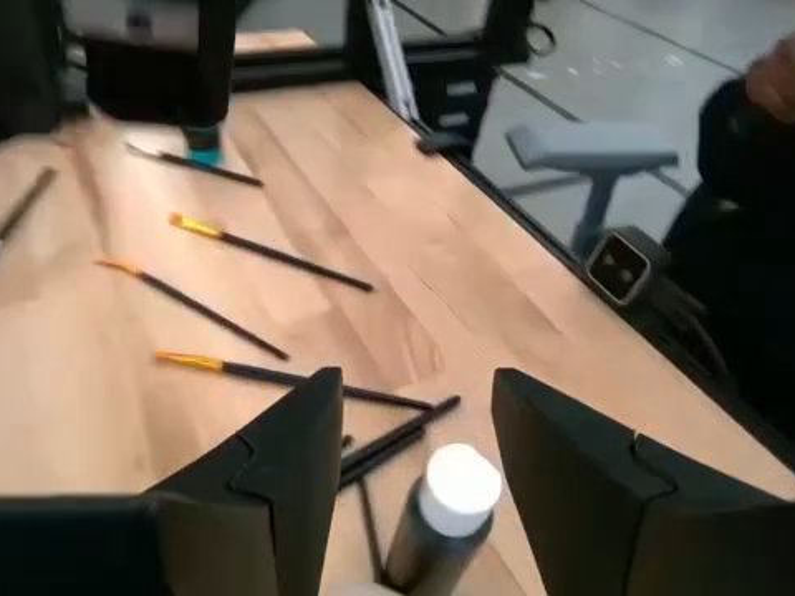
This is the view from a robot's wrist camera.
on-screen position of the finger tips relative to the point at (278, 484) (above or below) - Above
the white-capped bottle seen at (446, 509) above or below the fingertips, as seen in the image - Below
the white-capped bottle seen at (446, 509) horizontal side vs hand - Right
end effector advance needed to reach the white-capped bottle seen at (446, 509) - 5.3cm
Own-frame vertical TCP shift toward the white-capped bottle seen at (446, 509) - Down
